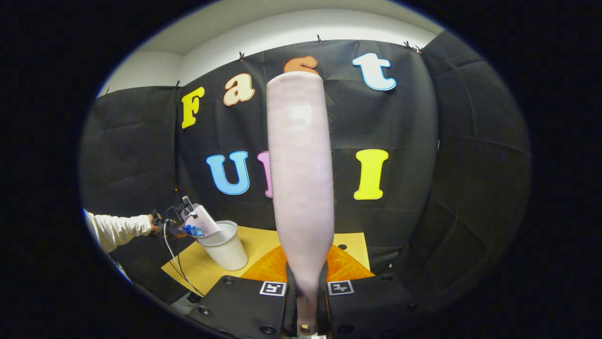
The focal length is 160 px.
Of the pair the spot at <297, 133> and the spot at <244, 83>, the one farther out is the spot at <244, 83>.
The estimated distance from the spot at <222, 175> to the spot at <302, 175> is 951 millimeters.
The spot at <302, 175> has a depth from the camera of 81 millimeters.
